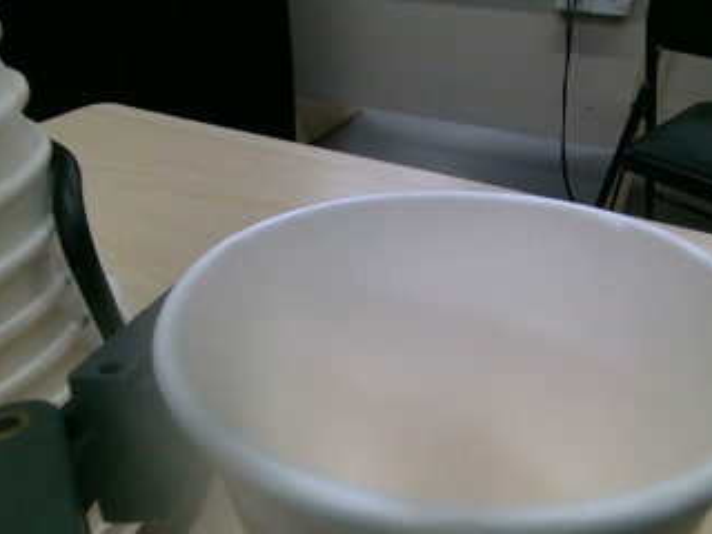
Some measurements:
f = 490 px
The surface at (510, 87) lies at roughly 141.0 centimeters from the camera.
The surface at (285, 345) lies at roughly 9.6 centimeters from the camera.
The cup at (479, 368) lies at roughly 11.0 centimeters from the camera.
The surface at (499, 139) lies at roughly 167.7 centimeters from the camera.
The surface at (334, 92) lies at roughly 172.0 centimeters from the camera.
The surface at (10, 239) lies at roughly 11.4 centimeters from the camera.
